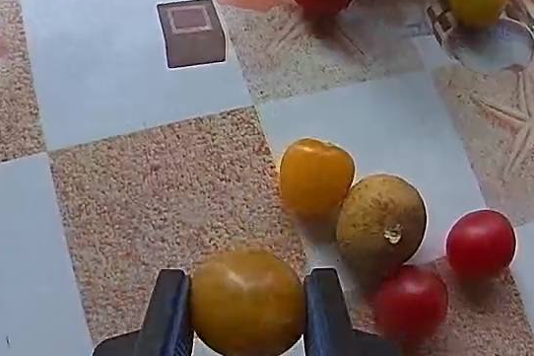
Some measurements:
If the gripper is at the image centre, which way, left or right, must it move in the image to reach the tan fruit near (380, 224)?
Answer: Right
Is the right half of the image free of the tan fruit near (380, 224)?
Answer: No
